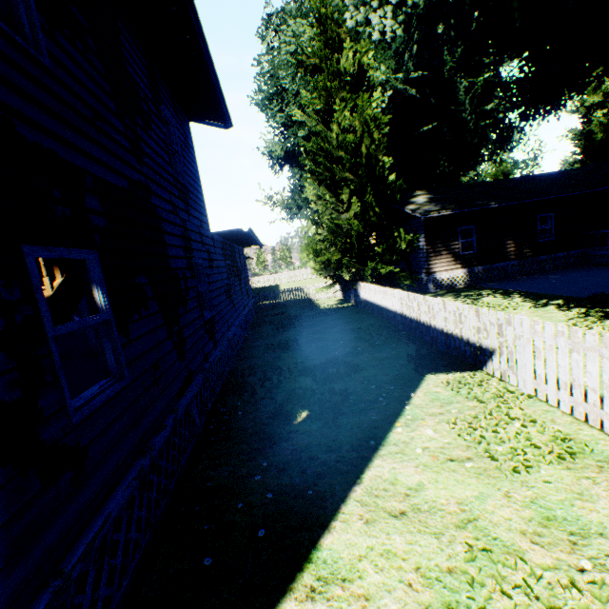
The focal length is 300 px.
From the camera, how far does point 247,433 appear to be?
19.2 ft

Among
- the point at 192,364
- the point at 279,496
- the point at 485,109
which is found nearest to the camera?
the point at 279,496

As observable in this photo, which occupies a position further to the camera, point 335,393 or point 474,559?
point 335,393

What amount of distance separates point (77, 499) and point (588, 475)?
5521 millimetres

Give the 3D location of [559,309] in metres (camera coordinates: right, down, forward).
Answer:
(8.94, 0.18, 10.66)

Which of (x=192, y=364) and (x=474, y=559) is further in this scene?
(x=192, y=364)

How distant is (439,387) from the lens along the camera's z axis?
6461 mm

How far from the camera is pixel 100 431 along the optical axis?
306 cm

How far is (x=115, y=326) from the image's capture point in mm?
3615

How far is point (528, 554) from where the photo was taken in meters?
2.92

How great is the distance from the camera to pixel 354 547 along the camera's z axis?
3.26 m

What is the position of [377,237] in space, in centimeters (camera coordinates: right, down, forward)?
(441, -407, 1845)

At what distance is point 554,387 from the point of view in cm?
498

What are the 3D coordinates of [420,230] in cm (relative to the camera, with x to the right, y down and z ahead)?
(694, -442, 1827)

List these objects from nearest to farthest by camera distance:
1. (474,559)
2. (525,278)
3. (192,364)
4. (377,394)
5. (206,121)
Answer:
1. (474,559)
2. (192,364)
3. (377,394)
4. (206,121)
5. (525,278)

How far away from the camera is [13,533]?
2.03m

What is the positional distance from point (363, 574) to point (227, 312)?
883 cm

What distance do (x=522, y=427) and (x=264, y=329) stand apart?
1189 cm

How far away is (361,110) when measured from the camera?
14.5m

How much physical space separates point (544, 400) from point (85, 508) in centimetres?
659

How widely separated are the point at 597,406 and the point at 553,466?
3.98 ft

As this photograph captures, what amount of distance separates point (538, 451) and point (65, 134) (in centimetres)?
705
